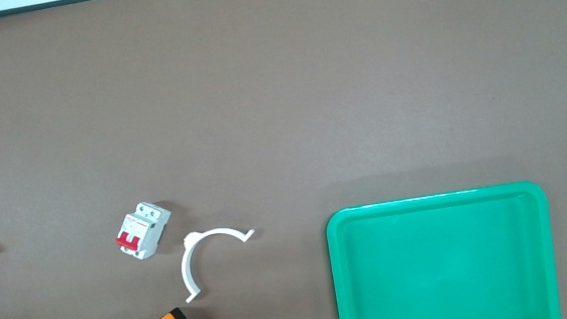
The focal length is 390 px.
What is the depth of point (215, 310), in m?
0.629
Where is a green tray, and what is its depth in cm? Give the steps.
Pixel: (449, 274)
Endpoints: (336, 295), (554, 264)
Size in the image = sqrt((554 - 336)^2 + (295 - 264)^2) = 220 px
Real size: about 33.3 cm
Distance from the camera = focal length * real size / size in the image = 390 * 33.3 / 220 = 59.0 cm
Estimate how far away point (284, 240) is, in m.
0.618
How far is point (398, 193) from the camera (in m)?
0.610
